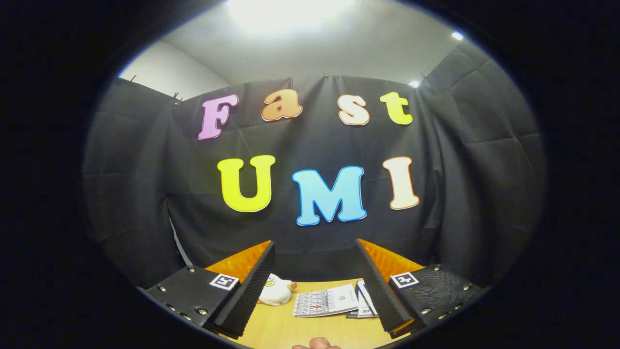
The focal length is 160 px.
In terms of distance to the camera, between pixel column 388, row 110 and the white toy located at column 276, row 291 the larger belongs to pixel column 388, row 110.
Pixel column 230, row 262 appears at a camera distance of 9.0 centimetres.
Seen from the camera, pixel column 401, row 165 lies at a depth of 73.2 centimetres.
The real-world distance between pixel column 371, row 82 and pixel column 230, row 262 is approximately 114.5 centimetres.
The distance between the lens and pixel column 371, row 82 is 79.2 centimetres.
The distance between the lens and pixel column 334, row 235 is 74.1 centimetres.
Going straight from the white toy located at column 276, row 291 to pixel column 401, row 165 covers 87.4 centimetres.
